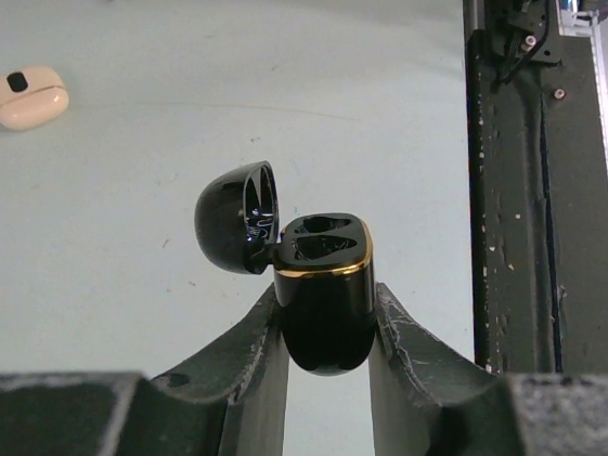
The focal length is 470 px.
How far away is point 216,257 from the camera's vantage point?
0.11 metres

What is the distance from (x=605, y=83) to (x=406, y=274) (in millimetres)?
277

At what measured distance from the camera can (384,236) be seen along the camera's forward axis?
0.37 m

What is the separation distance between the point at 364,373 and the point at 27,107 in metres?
0.32

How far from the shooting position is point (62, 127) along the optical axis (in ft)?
1.26

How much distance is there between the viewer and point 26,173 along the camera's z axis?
0.37 meters

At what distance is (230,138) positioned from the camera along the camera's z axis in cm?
38.9

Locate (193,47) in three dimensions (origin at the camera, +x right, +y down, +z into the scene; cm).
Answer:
(-9.4, -15.6, 41.1)

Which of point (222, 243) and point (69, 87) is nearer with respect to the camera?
point (222, 243)

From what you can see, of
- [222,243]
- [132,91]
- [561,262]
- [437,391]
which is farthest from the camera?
[132,91]

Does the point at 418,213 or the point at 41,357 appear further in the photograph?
the point at 418,213

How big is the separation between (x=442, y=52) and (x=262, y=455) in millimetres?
418

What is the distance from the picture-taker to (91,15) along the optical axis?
41.3cm

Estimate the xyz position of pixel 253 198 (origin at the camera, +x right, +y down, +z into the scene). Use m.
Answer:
(-0.012, -0.007, 0.111)

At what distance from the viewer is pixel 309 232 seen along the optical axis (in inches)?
4.38

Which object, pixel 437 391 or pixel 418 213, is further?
pixel 418 213

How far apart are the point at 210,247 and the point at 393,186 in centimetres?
29.8

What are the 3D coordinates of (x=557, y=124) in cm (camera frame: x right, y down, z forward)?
(23.1, -9.5, 40.7)

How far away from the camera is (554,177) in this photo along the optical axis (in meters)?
0.39

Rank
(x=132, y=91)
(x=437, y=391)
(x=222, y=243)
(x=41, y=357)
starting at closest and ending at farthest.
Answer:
(x=437, y=391) < (x=222, y=243) < (x=41, y=357) < (x=132, y=91)

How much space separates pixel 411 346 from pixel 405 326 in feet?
0.04

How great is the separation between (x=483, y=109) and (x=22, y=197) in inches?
15.16

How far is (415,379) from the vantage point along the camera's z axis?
74 mm
